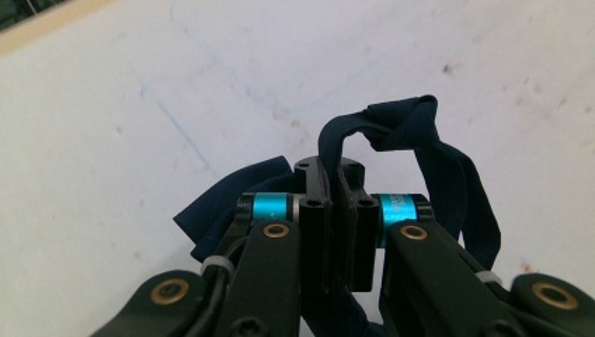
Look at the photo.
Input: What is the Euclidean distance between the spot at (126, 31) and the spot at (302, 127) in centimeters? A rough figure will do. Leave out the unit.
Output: 18
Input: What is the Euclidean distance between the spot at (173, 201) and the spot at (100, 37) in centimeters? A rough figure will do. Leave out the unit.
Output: 17
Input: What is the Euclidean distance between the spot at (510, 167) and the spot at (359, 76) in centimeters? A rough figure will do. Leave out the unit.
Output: 11
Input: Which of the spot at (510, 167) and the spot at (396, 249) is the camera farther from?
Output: spot at (510, 167)
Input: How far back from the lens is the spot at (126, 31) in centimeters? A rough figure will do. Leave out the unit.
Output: 25
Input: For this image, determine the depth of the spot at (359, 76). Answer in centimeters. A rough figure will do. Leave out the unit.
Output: 22
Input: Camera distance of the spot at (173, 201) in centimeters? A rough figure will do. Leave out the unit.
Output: 18
